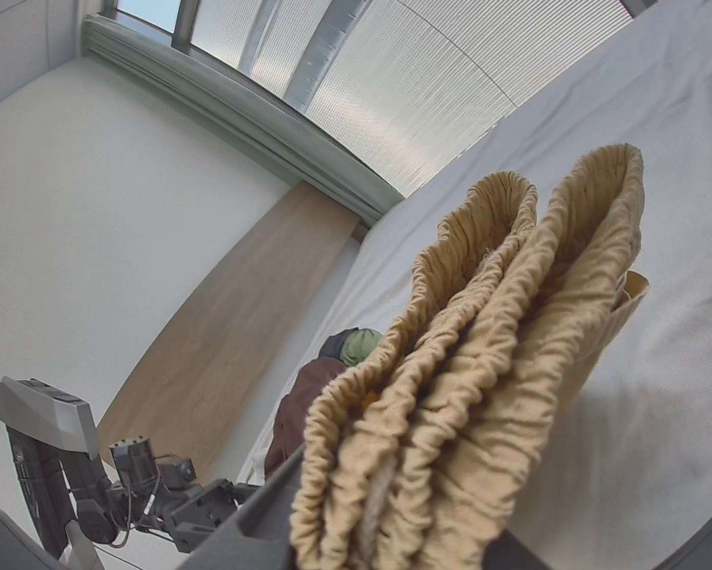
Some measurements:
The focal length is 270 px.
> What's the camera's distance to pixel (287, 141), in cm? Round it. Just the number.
121
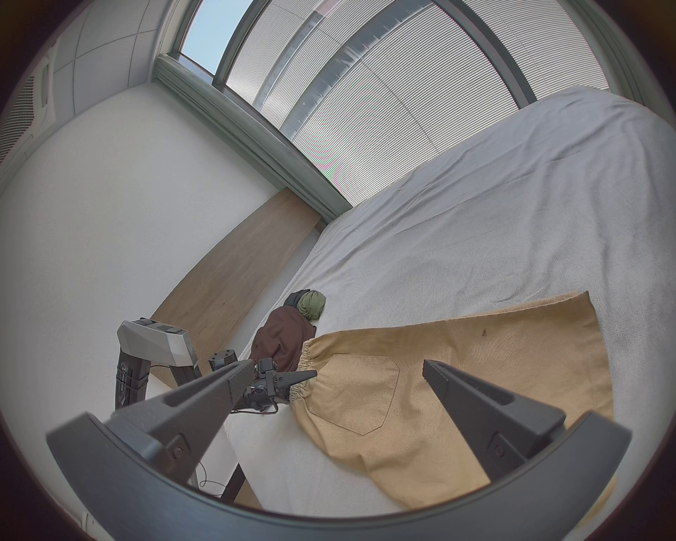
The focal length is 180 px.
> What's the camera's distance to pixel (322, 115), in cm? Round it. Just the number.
101
